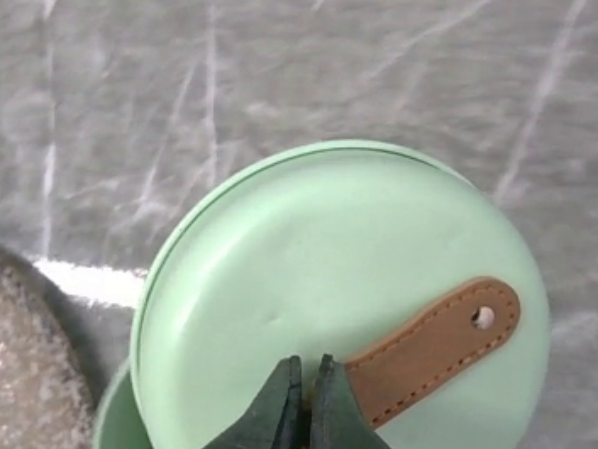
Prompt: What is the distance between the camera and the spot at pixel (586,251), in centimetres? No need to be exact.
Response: 39

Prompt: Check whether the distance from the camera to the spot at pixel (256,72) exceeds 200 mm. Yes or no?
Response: Yes

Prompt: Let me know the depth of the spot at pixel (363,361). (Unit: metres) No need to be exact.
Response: 0.15

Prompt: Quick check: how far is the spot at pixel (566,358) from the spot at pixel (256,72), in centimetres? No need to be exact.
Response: 25

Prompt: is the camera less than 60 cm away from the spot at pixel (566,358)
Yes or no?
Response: Yes

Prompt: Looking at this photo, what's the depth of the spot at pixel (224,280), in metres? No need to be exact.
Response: 0.15

